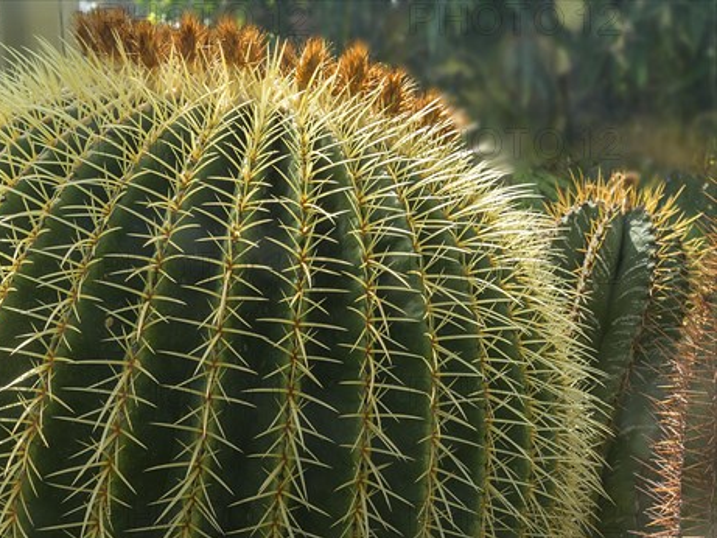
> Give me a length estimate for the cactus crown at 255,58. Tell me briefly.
around 8 in
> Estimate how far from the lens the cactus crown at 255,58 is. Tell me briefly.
The camera is 35 in from the cactus crown at 255,58.
